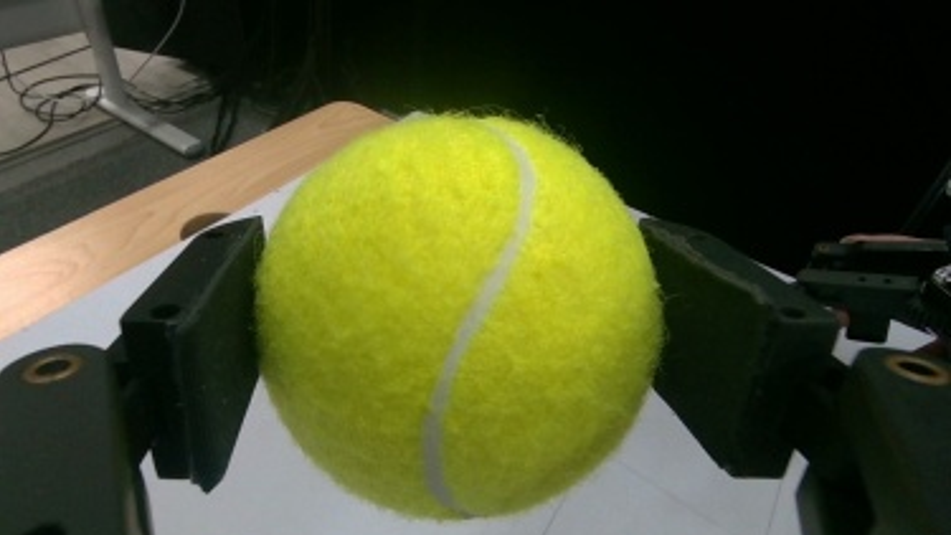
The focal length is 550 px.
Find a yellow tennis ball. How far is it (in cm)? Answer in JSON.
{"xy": [460, 323], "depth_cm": 7.8}
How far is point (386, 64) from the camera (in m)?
1.470
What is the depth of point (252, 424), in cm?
29.2
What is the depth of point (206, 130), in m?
1.839
